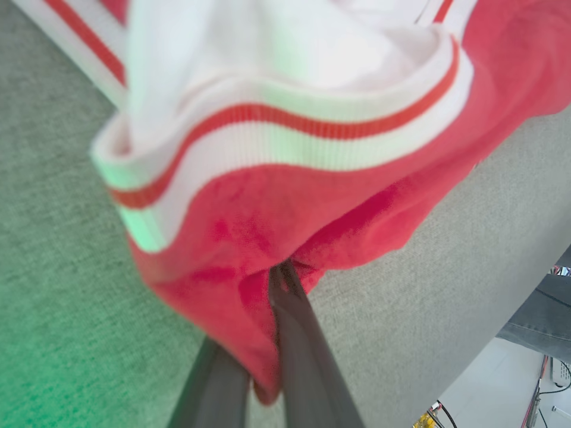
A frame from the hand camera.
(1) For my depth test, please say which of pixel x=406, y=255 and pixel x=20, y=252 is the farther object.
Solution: Pixel x=406, y=255
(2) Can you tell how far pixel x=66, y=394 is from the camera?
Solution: Around 78mm
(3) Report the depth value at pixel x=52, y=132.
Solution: Around 69mm
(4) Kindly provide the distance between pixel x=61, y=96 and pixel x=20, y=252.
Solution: Around 41mm
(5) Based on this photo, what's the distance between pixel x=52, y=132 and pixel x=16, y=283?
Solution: Around 40mm
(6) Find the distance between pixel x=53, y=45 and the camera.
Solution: Around 67mm
